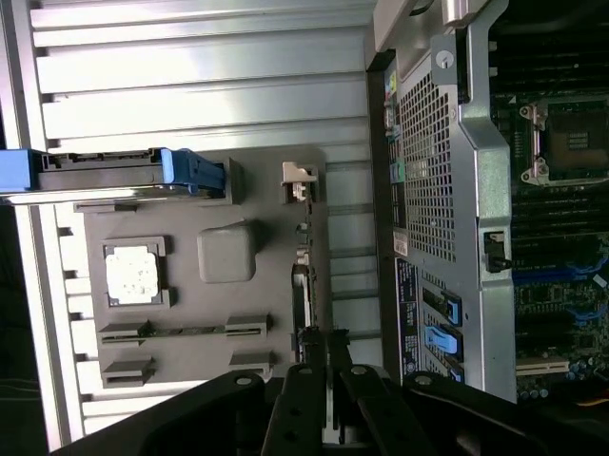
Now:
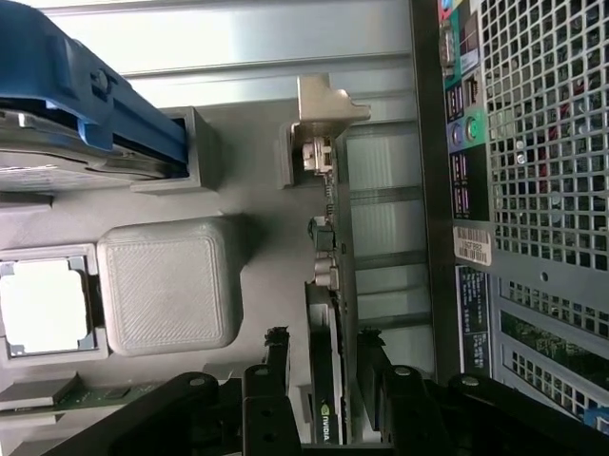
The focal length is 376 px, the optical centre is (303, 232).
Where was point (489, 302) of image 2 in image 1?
[417, 282]
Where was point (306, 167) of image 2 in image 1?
[294, 195]
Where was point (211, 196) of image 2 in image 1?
[237, 208]
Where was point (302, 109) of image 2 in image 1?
[285, 177]
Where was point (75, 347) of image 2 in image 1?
[149, 301]
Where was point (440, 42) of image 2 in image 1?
[384, 113]
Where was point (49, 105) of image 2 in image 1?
[184, 183]
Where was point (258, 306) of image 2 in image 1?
[265, 280]
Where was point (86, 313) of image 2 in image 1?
[157, 280]
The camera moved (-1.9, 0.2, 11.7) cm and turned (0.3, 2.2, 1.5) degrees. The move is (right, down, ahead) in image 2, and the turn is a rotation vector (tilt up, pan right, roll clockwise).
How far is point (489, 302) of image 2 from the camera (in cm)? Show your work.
In image 1: (417, 282)
Lens distortion: small
Corrected for the turn = (417, 282) rotated by (-0.3, -2.2, -1.5) degrees = (403, 281)
Disparity in x = 403 − 489 = -86 px
Pixels from centre = 403 − 303 = 100 px
Depth = (focal length × move right − pixels from centre × move ahead) / disparity = (376 × (-1.9) − 100 × 11.7) / (-86) = (-714.4 − 1170) / (-86) = -1884.4 / (-86) = 21.9 cm
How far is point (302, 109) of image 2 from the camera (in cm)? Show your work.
In image 1: (285, 177)
Lens distortion: small
Corrected for the turn = (285, 177) rotated by (-0.3, -2.2, -1.5) degrees = (269, 180)
Disparity in y = 180 − 109 = 71 px
Pixels from centre = 180 − 232 = -52 px
Depth = (focal length × move down − pixels from centre × move ahead) / disparity = (376 × 0.2 − (-52) × 11.7) / 71 = (75.2 − (-608.4)) / 71 = 683.6 / 71 = 9.6 cm
